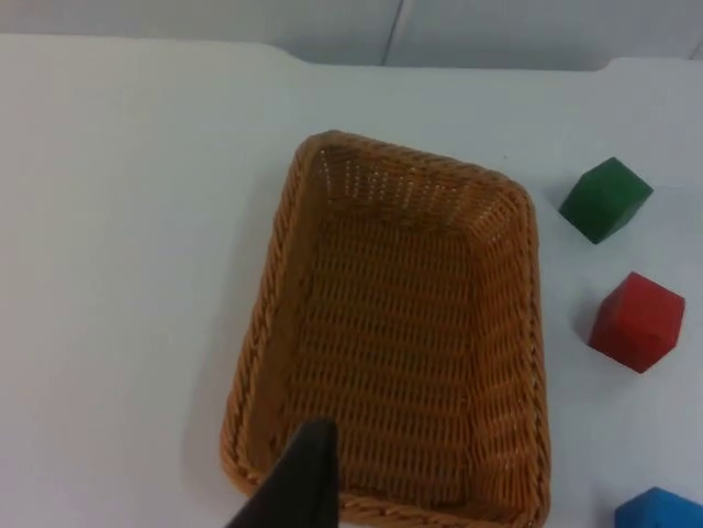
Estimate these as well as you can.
Grasp planning: width of the green cube? Tell me briefly.
Answer:
Something like 0.069 m.
Distance of the green cube from the lens? Tell me briefly.
Answer:
The depth is 0.590 m.
